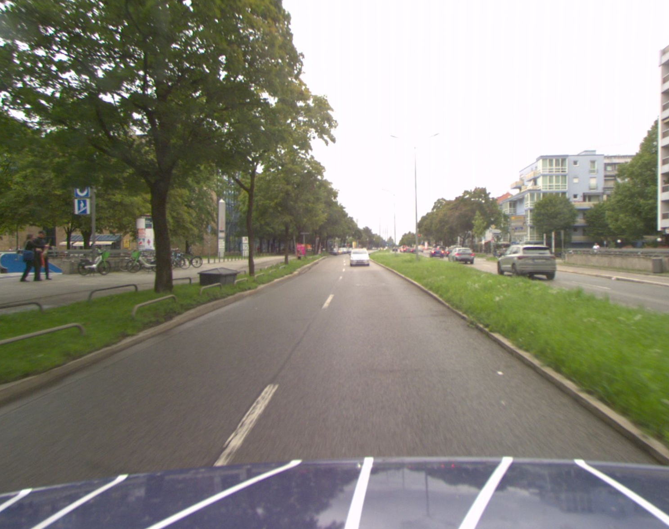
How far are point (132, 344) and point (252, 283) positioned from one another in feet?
34.6

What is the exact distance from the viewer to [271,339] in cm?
791

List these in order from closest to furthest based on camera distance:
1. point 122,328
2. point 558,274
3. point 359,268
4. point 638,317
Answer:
1. point 638,317
2. point 122,328
3. point 558,274
4. point 359,268

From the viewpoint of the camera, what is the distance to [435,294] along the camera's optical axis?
11.9 metres

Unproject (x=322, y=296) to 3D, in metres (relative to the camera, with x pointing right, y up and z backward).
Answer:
(-0.32, -1.08, -13.91)

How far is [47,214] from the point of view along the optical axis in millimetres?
36908

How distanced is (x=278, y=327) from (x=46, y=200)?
33524 millimetres

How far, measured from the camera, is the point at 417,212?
32.2m

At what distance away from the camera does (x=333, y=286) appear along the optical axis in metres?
17.6

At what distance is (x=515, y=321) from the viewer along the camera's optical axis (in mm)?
6143

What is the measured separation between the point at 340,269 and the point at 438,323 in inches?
882

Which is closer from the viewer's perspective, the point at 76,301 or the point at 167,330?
the point at 167,330

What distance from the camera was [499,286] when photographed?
11.2 metres

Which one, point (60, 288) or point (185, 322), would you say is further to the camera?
point (60, 288)

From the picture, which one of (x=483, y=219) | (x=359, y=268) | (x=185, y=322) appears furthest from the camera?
(x=483, y=219)

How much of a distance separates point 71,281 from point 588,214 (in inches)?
2642

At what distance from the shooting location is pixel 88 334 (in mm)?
8218

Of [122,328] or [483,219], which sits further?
[483,219]

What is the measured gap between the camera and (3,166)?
38.1m

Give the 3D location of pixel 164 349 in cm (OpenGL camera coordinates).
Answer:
(-295, -149, -764)

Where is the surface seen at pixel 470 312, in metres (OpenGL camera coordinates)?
(2.79, -0.97, -8.12)

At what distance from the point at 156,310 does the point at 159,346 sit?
2562 mm

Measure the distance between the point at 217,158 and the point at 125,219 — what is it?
87.5 ft
